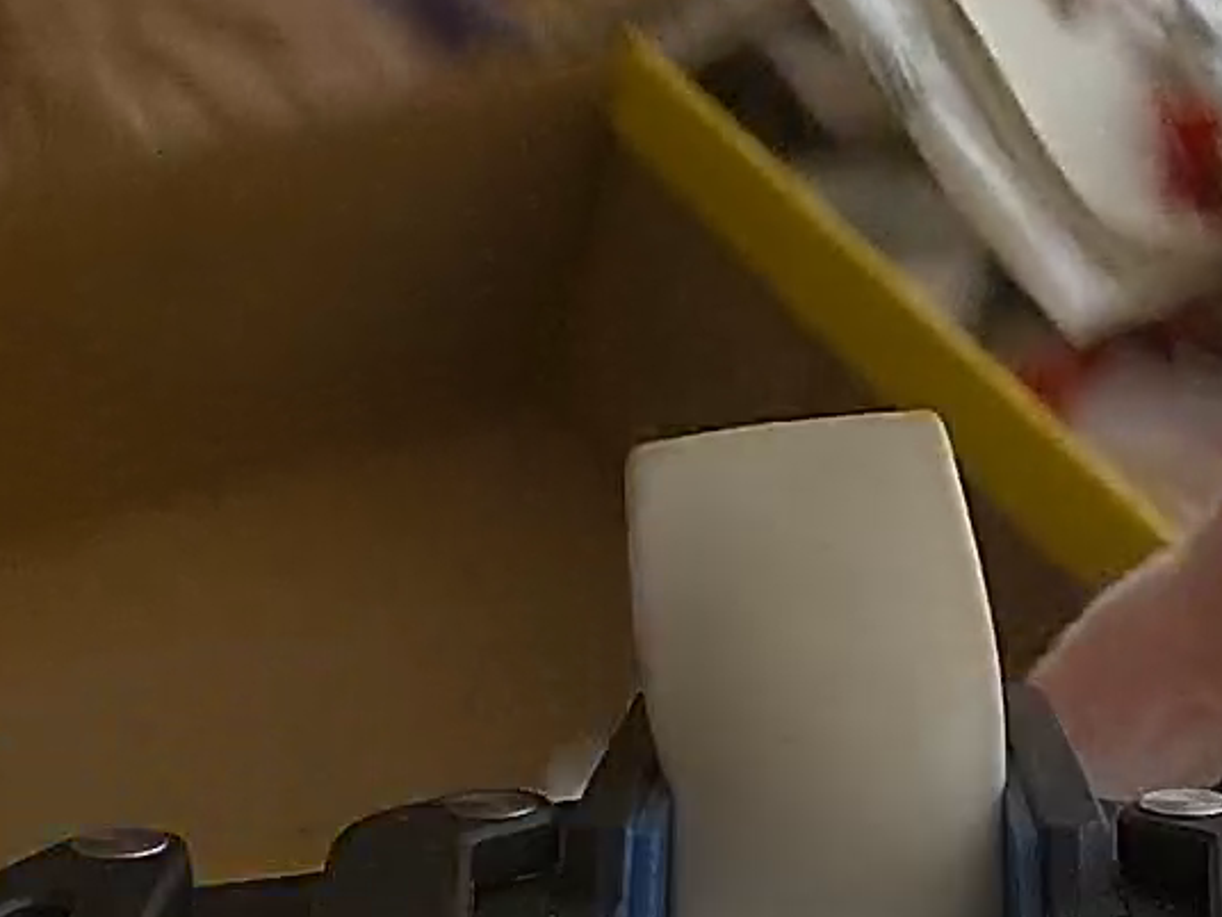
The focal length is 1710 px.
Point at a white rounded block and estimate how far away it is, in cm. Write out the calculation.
Pixel: (812, 728)
Opposite edges: (662, 778), (1005, 749)
Size in pixels = sqrt((1005 - 662)^2 + (778 - 749)^2) = 344 px
Real size ≈ 2.4 cm
Distance from the camera = focal length * real size / size in pixels = 1710 * 2.4 / 344 = 11.9 cm
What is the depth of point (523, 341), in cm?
46.1
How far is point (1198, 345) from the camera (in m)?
0.644
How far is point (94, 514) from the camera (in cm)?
39.5
